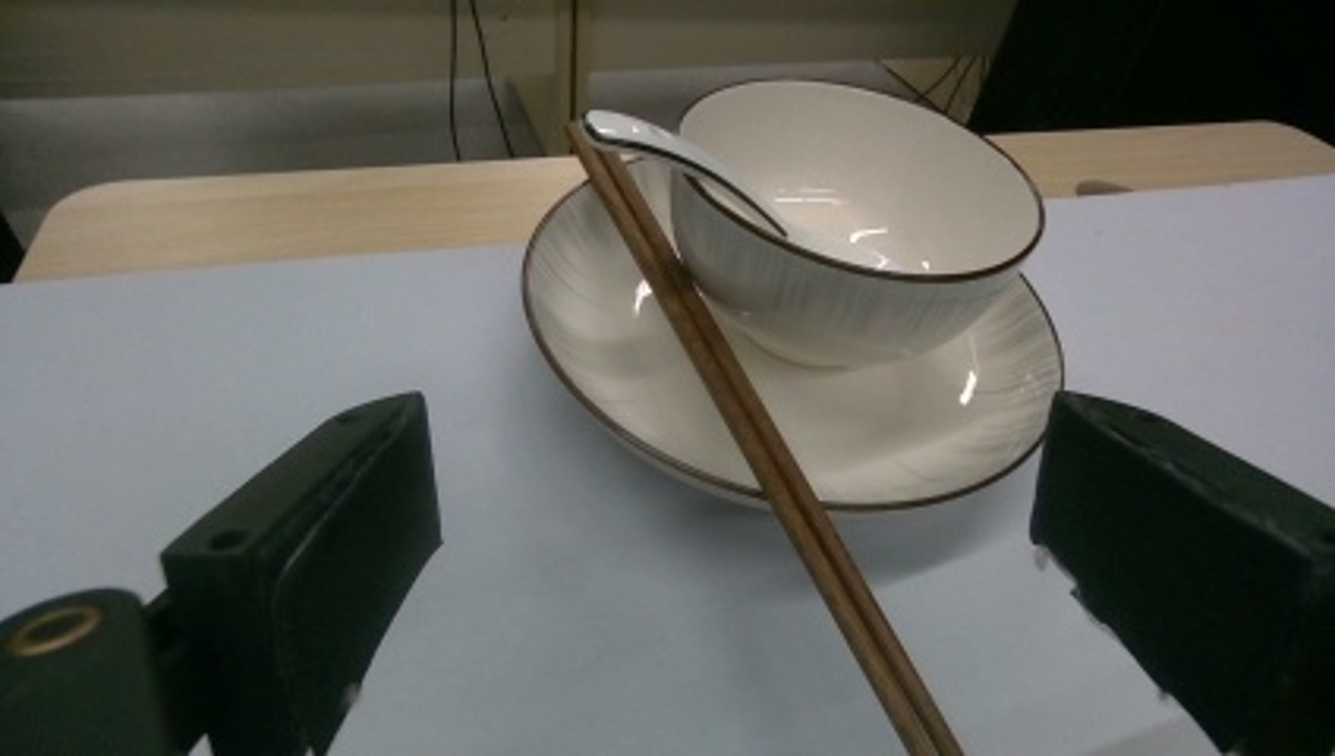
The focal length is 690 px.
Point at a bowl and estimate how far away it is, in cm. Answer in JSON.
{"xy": [905, 203], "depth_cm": 23.9}
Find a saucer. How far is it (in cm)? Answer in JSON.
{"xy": [905, 433], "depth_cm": 22.1}
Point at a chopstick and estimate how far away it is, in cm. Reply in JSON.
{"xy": [785, 486], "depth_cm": 16.6}
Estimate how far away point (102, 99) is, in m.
1.170
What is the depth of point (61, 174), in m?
1.154
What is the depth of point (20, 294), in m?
0.226
